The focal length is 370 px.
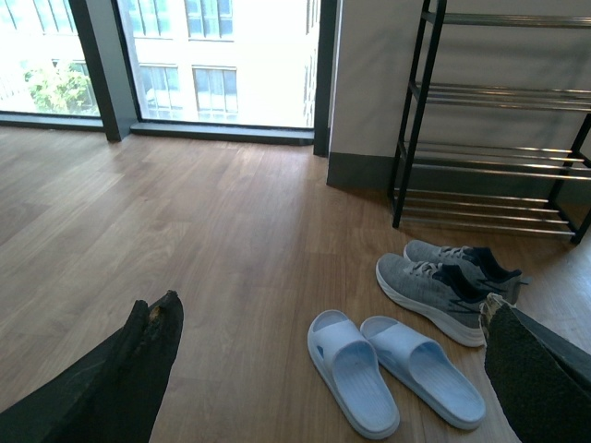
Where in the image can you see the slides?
(392, 370)

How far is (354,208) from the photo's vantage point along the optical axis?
1.076 metres

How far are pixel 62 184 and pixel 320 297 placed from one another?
0.911 metres

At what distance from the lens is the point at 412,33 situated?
922mm

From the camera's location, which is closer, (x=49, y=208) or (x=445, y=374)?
(x=445, y=374)

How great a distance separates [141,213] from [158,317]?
1012mm

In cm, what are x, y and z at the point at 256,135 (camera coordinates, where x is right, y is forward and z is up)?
(-15.9, 150.4, 37.3)

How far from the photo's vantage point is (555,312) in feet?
2.414

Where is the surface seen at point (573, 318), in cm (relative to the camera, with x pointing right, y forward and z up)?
(55.2, 72.3, -18.3)

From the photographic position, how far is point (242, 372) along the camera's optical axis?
0.620 metres

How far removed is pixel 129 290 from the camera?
771 millimetres

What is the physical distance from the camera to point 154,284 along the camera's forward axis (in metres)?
0.785

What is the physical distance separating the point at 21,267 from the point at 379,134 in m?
0.980

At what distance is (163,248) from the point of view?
88.7 centimetres

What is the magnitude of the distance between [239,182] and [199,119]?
2.258 ft

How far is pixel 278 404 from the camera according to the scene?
0.578 meters

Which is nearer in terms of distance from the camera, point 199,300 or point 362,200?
point 199,300
